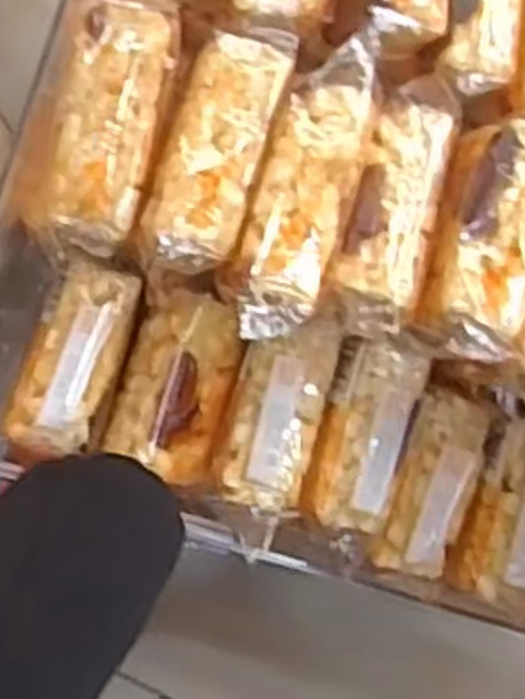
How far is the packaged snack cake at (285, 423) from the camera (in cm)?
42.1
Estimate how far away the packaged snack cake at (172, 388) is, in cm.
42.2
